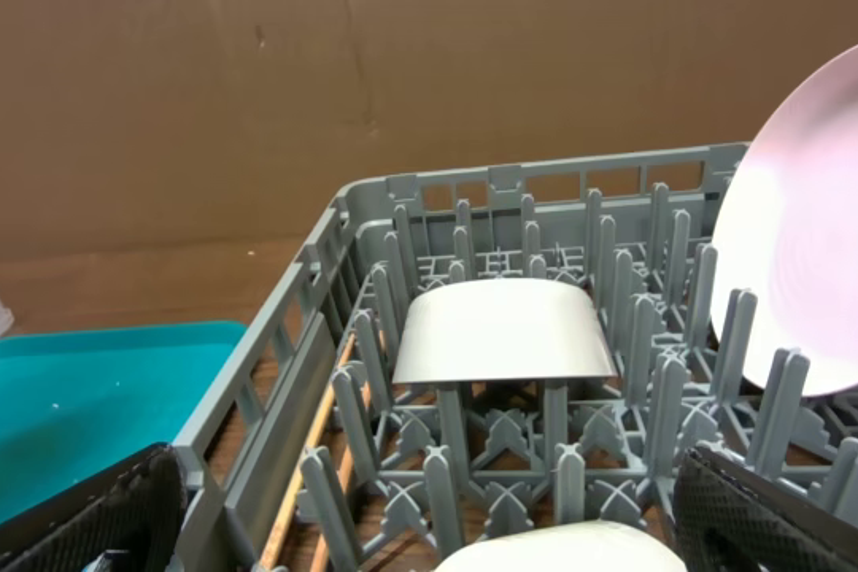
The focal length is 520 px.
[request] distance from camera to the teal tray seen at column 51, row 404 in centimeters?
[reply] Measured from the camera, the teal tray is 41.6 cm away.
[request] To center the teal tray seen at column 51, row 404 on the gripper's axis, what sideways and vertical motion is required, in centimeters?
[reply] To center the teal tray seen at column 51, row 404 on the tool axis, the gripper moves 30.7 cm left and 19.1 cm down.
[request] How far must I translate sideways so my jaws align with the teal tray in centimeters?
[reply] I need to move sideways to line up with the teal tray, and the move is 30.7 cm left.
